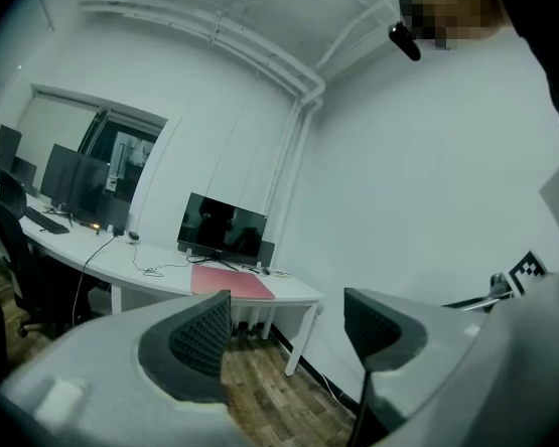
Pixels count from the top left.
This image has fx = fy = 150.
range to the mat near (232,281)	89 cm
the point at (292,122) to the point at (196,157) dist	114 cm
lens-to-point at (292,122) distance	159 cm
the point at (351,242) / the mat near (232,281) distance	88 cm
